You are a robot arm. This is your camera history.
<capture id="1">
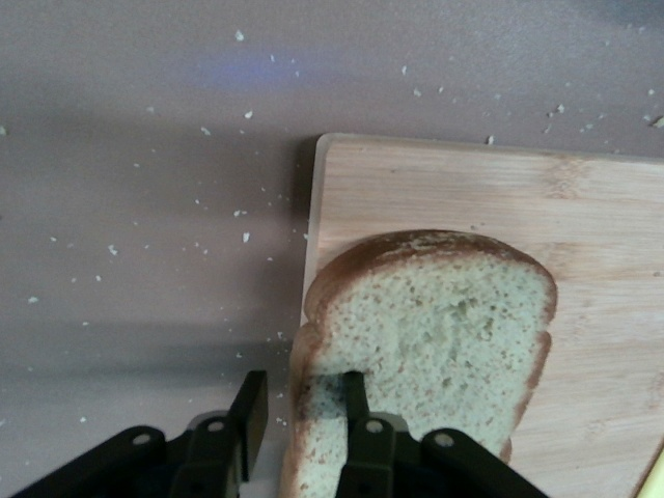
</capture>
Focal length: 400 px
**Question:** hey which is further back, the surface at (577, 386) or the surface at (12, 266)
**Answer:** The surface at (577, 386), by depth.

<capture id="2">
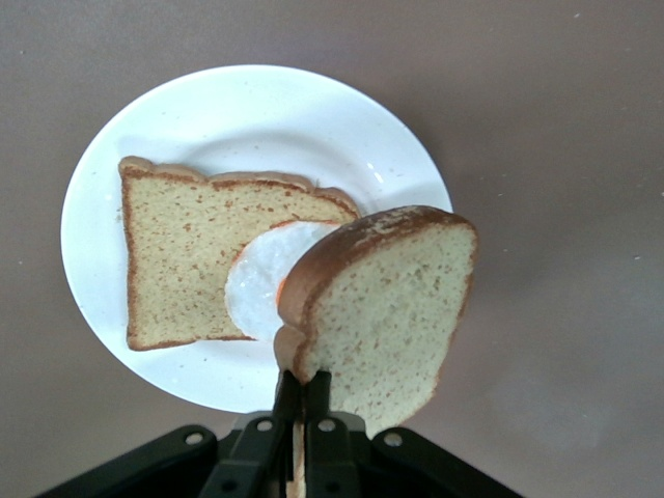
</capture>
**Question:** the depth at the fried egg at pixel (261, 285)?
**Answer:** Its depth is about 9.3 inches.

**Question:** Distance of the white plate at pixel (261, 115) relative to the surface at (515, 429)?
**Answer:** Somewhere around 13.6 inches.

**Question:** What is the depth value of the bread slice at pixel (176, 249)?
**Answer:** 8.7 inches from the camera.

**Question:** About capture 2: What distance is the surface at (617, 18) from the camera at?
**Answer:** About 8.8 inches from the camera.

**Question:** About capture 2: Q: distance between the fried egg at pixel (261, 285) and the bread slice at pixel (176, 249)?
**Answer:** The distance is about 2.0 inches.

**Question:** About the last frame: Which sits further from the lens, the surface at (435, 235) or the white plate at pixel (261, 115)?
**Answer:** The white plate at pixel (261, 115) is the more distant one.

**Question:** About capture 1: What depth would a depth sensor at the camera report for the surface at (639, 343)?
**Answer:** It's roughly 8.3 inches from the lens.

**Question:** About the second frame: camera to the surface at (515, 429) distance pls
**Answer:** It's about 14.3 inches away.

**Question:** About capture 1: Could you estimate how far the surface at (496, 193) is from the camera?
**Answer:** About 6.0 inches from the camera.

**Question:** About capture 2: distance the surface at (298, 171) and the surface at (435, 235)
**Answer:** My estimate is 4.1 inches.

